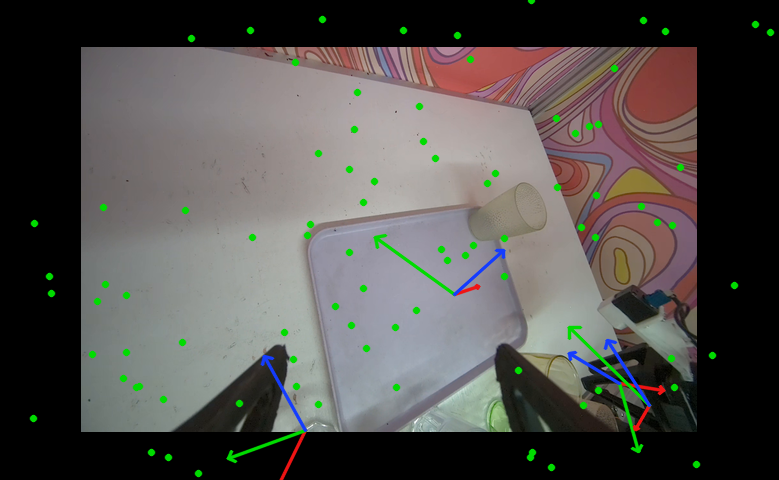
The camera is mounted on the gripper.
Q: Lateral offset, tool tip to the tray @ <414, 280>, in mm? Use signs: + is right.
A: 43
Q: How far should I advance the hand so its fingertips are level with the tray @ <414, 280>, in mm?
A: 227
